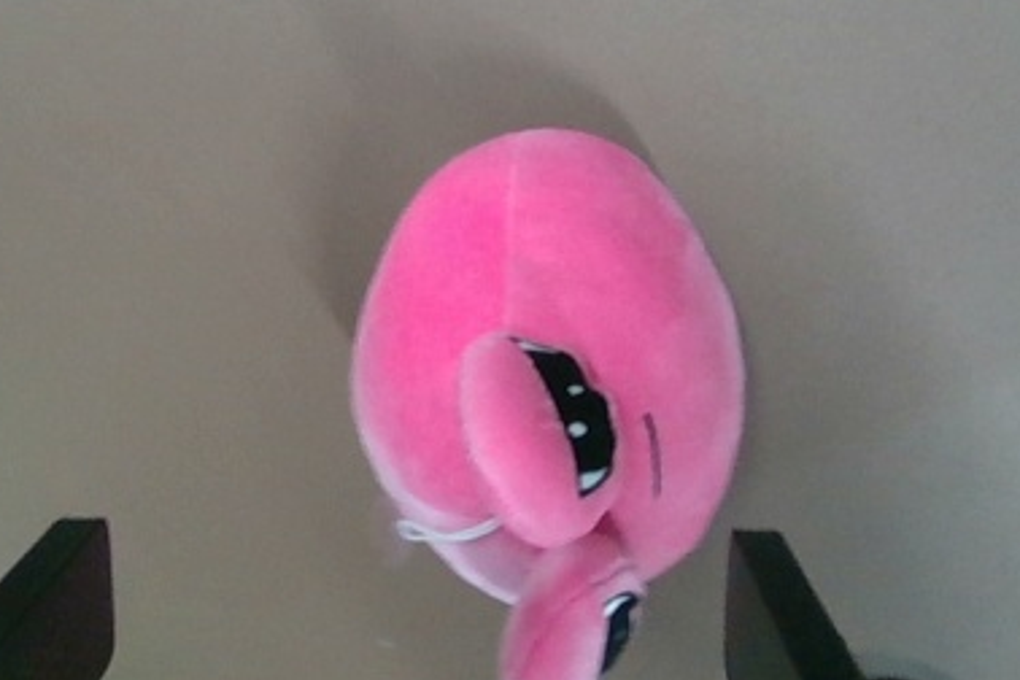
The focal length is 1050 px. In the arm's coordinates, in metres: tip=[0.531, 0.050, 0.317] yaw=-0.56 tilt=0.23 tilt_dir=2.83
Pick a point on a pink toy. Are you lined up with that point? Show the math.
Pink toy: pixel (546, 360)
Spot straight below the gripper: (579, 307)
Error right in the image ≈ -0.006 m
Error up in the image ≈ -0.009 m
Image right, in the arm's axes = (cos(yaw), sin(yaw)) = (cos(-0.56), sin(-0.56)) = (0.847, -0.531)
Image up, in the arm's axes = (-sin(yaw), cos(yaw)) = (0.531, 0.847)
Move = error right × image right + error up × image up = -0.006 × (0.847, -0.531) + (-0.009) × (0.531, 0.847) = (-0.010, -0.004) m
Target = tip + move = (0.531, 0.050) + (-0.010, -0.004) = (0.521, 0.046) m
Length of the move = √((-0.010)² + (-0.004)²) = 0.011 m
Lined up (within 0.02 m)? 0.011 < 0.02, so yes
